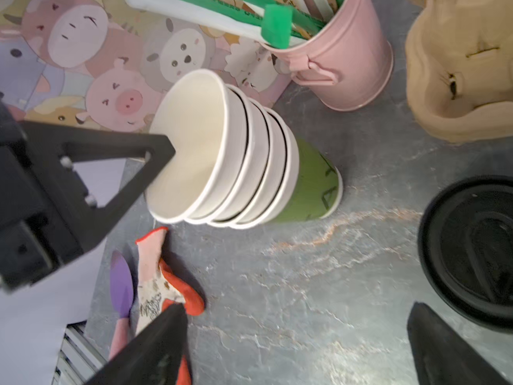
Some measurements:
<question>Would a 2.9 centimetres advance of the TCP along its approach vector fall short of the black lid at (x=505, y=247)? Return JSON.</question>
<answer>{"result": true}</answer>
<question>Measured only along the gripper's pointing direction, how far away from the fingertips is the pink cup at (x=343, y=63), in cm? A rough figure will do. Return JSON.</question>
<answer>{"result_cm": 17}</answer>
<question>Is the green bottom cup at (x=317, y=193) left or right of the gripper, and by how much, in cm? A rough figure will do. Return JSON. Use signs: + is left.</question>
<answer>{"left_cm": -2}</answer>
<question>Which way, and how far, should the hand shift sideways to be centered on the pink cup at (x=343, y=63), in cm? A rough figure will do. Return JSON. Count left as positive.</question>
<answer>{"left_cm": -4}</answer>
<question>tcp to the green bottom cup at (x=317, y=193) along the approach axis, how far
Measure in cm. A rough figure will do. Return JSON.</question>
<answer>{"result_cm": 13}</answer>
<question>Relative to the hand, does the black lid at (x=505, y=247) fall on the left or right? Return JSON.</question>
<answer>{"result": "right"}</answer>
